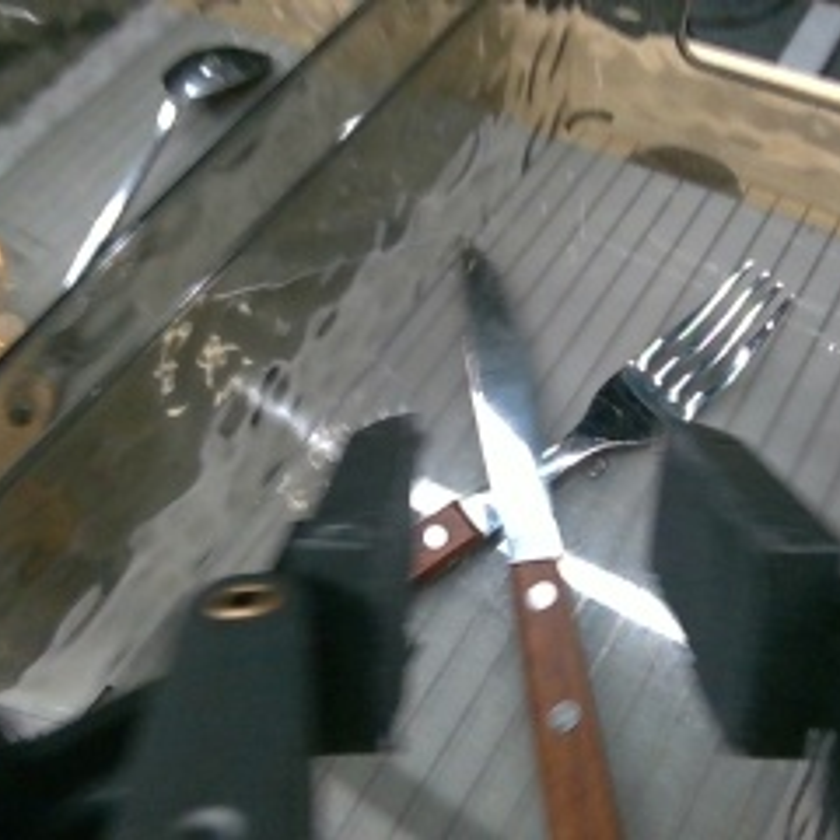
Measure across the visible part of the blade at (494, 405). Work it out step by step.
True span ≈ 1.7 cm
Endpoints: (473, 409), (532, 399)
Apparent span = sqrt((532 - 473)^2 + (409 - 399)^2) = 60 px
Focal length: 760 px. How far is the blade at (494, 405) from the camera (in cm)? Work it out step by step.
Distance = focal length * true span / apparent span = 760 * 1.7 / 60 = 21.5 cm
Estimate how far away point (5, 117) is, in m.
0.281
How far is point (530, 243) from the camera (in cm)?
24.7
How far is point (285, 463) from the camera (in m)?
0.212
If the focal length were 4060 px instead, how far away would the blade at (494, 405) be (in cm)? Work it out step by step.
Distance = focal length * true span / apparent span = 4060 * 1.7 / 60 = 115.0 cm
